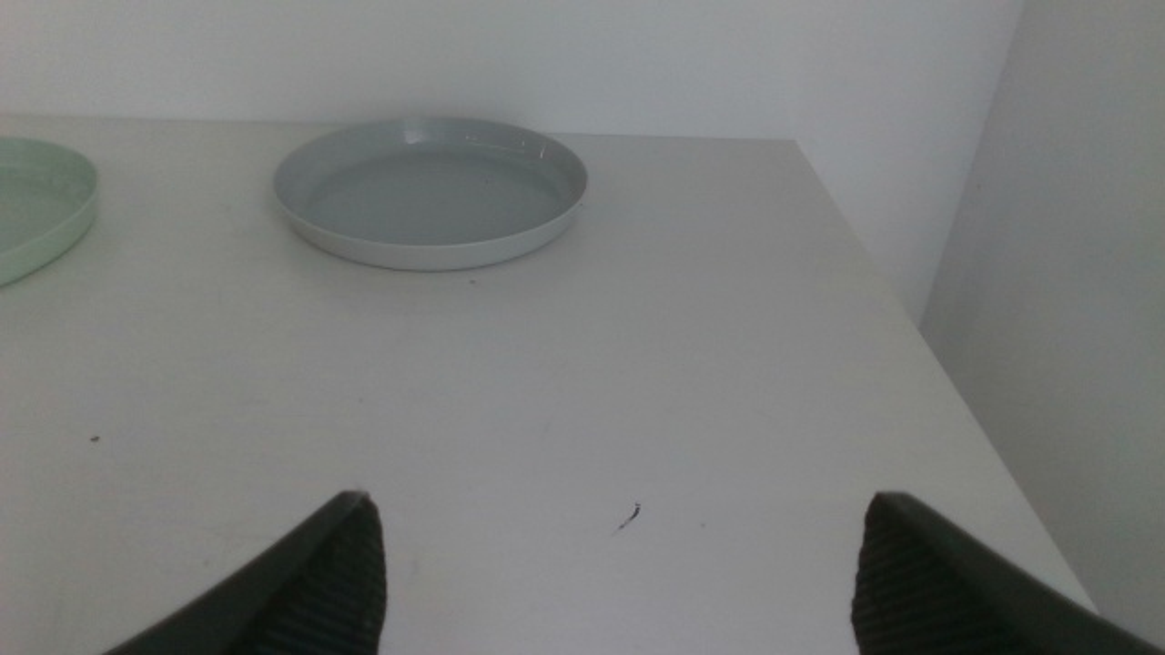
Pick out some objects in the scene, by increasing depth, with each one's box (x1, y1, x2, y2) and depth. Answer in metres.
1. green round tray: [0, 136, 98, 286]; 0.504 m
2. gray round tray: [273, 118, 588, 271]; 0.522 m

